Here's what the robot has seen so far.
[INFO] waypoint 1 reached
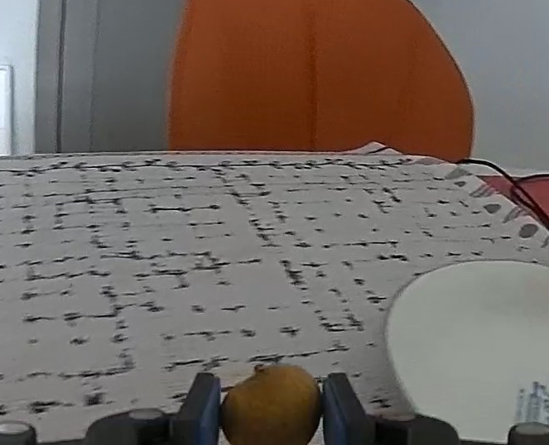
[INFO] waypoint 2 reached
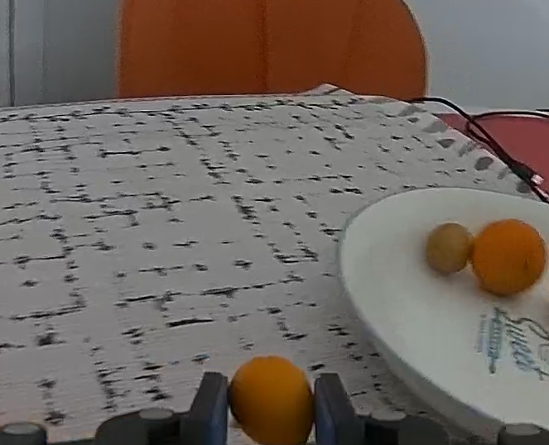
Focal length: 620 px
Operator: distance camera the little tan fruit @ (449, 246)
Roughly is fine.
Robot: 32 cm
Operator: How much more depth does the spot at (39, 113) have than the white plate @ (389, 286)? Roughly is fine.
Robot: 18 cm
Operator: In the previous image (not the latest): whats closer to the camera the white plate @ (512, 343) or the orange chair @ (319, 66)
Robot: the white plate
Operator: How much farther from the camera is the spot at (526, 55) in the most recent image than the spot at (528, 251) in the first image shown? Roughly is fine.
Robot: 59 cm
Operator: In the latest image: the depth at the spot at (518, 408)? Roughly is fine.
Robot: 25 cm
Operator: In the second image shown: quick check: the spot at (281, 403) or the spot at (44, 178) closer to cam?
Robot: the spot at (281, 403)
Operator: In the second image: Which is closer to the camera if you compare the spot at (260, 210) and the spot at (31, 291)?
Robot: the spot at (31, 291)
